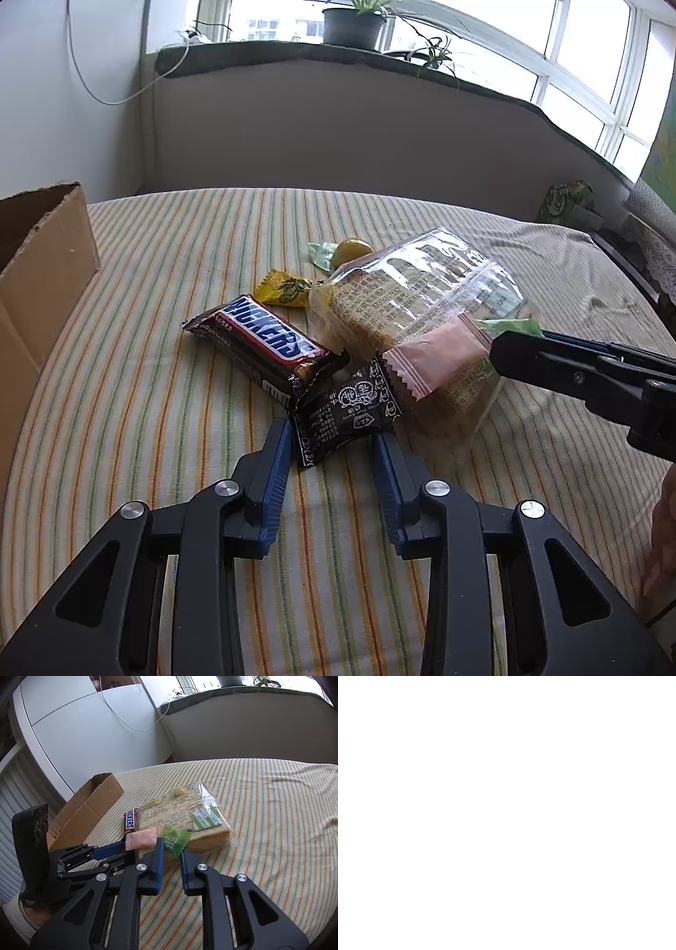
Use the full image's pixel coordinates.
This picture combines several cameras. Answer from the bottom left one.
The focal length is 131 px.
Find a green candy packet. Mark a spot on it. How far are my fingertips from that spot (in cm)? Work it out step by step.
Where the fingertips would meet: at (170, 845), depth ≈ 12.9 cm
Green candy packet: at (174, 839), depth ≈ 11.2 cm
Forward = object depth − fingertip depth = 11.2 − 12.9 = -1.7 cm
Right of the fingertips ≈ 0.3 cm
Down from the fingertips ≈ -1.0 cm
Total distance = √(forward² + right² + down²) = √((-1.7)² + 0.3² + (-1.0)²) = 2.0 cm
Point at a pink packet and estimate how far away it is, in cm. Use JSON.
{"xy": [141, 840], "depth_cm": 13.6}
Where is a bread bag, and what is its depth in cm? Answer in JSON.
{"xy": [190, 819], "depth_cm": 13.8}
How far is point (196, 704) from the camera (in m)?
0.48
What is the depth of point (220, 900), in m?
0.05
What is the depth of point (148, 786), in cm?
29.7
